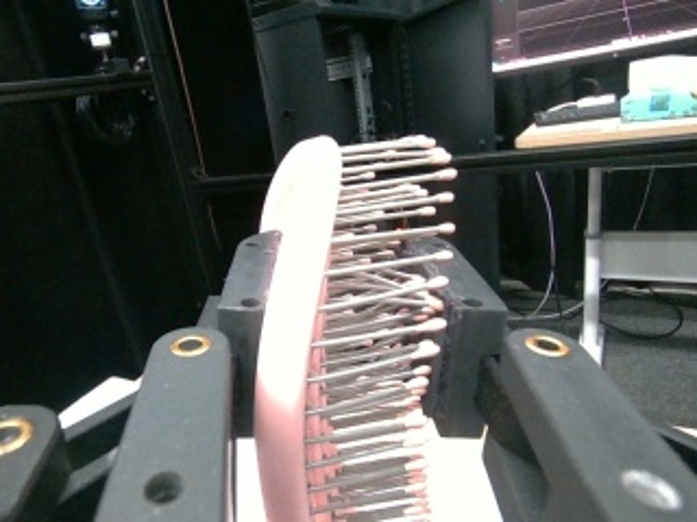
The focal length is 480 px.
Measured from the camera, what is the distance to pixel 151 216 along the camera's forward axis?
1.334 m

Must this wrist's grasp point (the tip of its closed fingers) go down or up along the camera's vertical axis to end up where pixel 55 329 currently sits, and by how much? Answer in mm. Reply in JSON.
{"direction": "down", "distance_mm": 166}

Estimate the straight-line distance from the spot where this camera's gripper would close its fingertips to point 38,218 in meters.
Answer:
1.210

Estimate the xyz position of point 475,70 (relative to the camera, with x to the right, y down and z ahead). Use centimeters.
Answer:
(36.5, -55.2, 140.4)

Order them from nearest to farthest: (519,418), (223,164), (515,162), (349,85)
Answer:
(519,418)
(515,162)
(223,164)
(349,85)

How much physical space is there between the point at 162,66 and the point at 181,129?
16.7 cm

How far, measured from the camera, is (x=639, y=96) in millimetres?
1029

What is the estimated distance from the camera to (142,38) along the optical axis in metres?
1.147

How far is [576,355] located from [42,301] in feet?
4.202

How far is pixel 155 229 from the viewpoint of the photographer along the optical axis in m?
1.352

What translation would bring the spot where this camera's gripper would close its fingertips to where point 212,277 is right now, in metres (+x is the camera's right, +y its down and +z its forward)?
(-0.411, 0.043, 1.289)

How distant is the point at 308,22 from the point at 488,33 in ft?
1.639

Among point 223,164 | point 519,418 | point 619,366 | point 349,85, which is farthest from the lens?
point 349,85

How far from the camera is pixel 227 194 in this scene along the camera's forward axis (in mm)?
1350

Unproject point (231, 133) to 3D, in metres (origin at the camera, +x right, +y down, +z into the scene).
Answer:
(-0.337, -0.367, 1.337)

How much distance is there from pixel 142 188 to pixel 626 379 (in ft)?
4.944

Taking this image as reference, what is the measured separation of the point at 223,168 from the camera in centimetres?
136.7

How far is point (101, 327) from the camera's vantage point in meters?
1.234

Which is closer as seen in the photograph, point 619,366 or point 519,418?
point 519,418

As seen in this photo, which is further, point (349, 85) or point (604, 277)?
point (349, 85)

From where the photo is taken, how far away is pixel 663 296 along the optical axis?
1.796 m

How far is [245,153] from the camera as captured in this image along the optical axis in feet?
4.463

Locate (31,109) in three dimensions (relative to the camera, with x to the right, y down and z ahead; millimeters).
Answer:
(-739, -354, 1033)

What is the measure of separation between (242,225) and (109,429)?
4.457 ft

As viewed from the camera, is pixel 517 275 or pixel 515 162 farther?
pixel 517 275

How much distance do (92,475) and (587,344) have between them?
167.7 centimetres

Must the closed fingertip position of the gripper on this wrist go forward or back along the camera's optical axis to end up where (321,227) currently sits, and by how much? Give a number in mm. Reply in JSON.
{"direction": "back", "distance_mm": 32}
